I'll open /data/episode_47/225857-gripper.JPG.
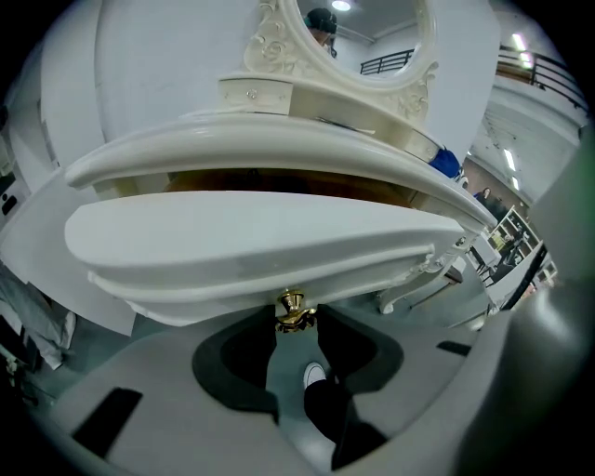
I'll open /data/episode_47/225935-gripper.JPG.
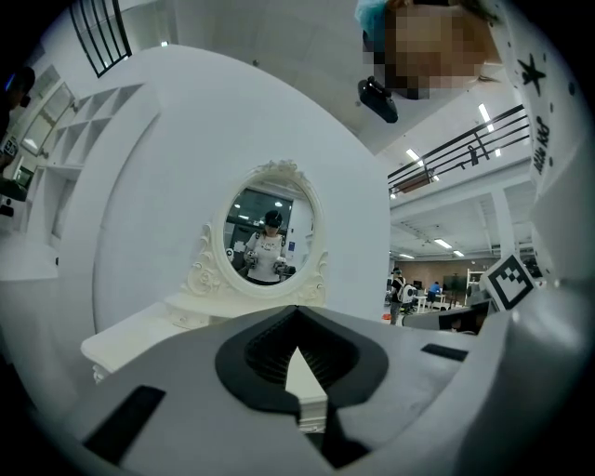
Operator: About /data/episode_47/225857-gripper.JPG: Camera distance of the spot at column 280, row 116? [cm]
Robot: 26.9 centimetres
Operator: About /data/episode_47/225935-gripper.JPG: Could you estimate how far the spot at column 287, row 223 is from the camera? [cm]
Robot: 73.2 centimetres
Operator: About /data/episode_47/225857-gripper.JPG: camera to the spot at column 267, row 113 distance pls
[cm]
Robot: 25.9 centimetres
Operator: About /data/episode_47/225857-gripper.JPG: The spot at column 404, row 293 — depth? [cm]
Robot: 58.2 centimetres
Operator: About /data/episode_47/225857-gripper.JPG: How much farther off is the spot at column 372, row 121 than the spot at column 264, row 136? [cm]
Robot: 26.3 centimetres
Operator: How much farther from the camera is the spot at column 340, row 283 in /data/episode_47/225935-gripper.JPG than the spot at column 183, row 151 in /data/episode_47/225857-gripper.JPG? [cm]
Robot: 70.4 centimetres
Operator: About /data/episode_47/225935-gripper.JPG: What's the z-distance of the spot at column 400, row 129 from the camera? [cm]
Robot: 335.4 centimetres
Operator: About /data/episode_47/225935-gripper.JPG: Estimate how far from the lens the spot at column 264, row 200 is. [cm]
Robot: 70.5 centimetres
